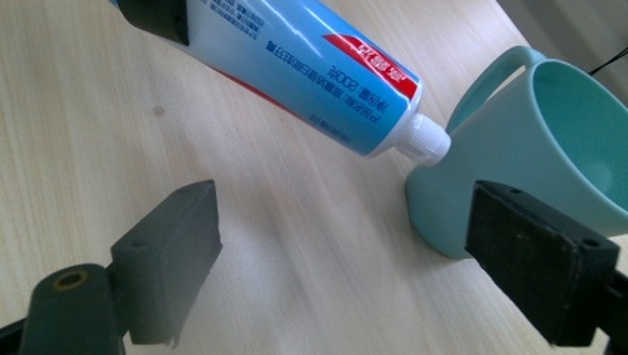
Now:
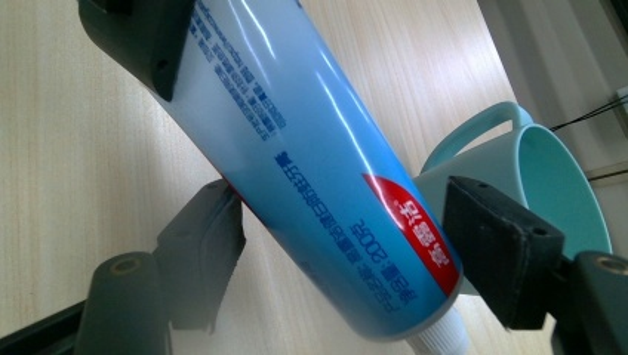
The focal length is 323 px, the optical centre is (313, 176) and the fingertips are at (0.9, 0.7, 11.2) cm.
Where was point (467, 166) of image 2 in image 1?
[483, 120]
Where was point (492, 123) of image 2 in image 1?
[505, 73]
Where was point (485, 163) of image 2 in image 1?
[501, 111]
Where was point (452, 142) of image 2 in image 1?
[467, 104]
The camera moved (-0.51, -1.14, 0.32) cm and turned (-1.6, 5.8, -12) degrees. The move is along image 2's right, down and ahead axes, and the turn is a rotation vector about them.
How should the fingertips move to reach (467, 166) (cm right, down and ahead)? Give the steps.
Same point in image 1: (483, 120)
Lens distortion: small
Corrected for the turn = (483, 120) rotated by (1.6, -5.8, 12) degrees = (452, 145)
Shift in y = 145 - 166 = -21 px
Pixels from centre = 145 - 176 = -31 px
Depth = (focal length * move down - pixels from centre * move ahead) / shift = (323 * (-1.14) - (-31) * 0.32) / (-21) = (-368.22 - (-9.92)) / (-21) = -358.3 / (-21) = 17.1 cm
Right of the camera = (x - centre x) * depth / focal length = (467 - 313) * 17.1 / 323 = 8.2 cm
Down from the camera = (y - centre y) * depth / focal length = (166 - 176) * 17.1 / 323 = -0.5 cm
From the fingertips = (right, down, depth) - fingertips = (8.2, -0.5, 17.1) - (0.9, 0.7, 11.2) = (7.3, -1.2, 5.9) cm
Is that point where the fingertips would close? no
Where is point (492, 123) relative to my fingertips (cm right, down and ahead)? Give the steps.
Same point in image 1: (505, 73)
Lens distortion: small
Corrected for the turn = (505, 73) rotated by (1.6, -5.8, 12) degrees = (481, 106)
Shift in y = 106 - 123 = -17 px
Pixels from centre = 106 - 176 = -70 px
Depth = (focal length * move down - pixels from centre * move ahead) / shift = (323 * (-1.14) - (-70) * 0.32) / (-17) = (-368.22 - (-22.4)) / (-17) = -345.82 / (-17) = 20.3 cm
Right of the camera = (x - centre x) * depth / focal length = (492 - 313) * 20.3 / 323 = 11.2 cm
Down from the camera = (y - centre y) * depth / focal length = (123 - 176) * 20.3 / 323 = -3.3 cm
From the fingertips = (right, down, depth) - fingertips = (11.2, -3.3, 20.3) - (0.9, 0.7, 11.2) = (10.3, -4.0, 9.1) cm
Is that point where the fingertips would close? no
